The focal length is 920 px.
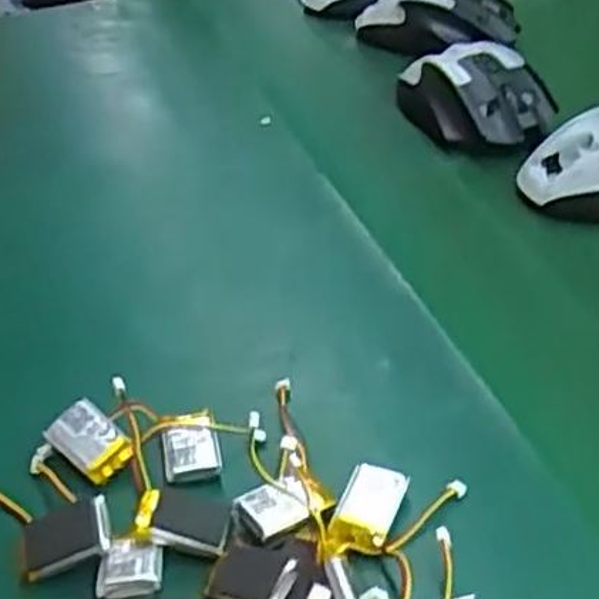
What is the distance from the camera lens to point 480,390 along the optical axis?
0.368 meters

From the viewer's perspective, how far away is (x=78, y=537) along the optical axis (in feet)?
1.008

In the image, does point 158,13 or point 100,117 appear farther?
point 158,13

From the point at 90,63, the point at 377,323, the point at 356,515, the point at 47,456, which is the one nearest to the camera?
the point at 356,515

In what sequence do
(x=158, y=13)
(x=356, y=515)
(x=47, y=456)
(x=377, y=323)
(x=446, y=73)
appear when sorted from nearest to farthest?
(x=356, y=515) → (x=47, y=456) → (x=377, y=323) → (x=446, y=73) → (x=158, y=13)

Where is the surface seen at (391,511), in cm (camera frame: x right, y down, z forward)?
(3.2, 7.4, 32.2)

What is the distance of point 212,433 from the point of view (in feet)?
1.164

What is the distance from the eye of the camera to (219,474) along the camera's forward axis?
1.131ft

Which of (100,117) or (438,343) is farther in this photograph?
(100,117)

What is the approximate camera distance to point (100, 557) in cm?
30.6

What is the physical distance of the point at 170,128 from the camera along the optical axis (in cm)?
57.2

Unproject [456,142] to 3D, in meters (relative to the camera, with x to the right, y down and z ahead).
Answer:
(0.092, -0.092, 0.541)

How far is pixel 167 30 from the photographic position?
70.6cm

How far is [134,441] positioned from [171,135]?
0.263m

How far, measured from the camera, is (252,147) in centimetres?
54.2

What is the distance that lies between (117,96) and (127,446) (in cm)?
33.6

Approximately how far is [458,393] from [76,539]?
0.509ft

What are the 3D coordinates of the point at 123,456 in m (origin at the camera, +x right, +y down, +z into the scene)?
(-0.066, 0.058, 0.347)

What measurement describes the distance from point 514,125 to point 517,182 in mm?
46

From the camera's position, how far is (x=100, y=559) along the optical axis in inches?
12.07

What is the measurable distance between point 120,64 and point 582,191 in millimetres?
332

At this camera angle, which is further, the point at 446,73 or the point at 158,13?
the point at 158,13

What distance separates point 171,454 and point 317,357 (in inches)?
3.30
